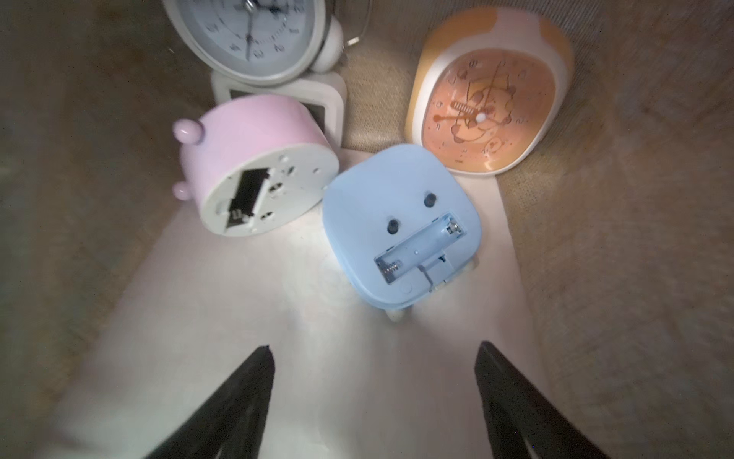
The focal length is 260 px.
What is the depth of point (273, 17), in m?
0.136
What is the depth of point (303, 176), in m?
0.149
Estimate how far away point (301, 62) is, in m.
0.147
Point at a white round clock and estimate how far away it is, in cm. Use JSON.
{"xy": [258, 40], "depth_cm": 14.1}
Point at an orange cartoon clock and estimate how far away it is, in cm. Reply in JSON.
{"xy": [495, 64], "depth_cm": 15.3}
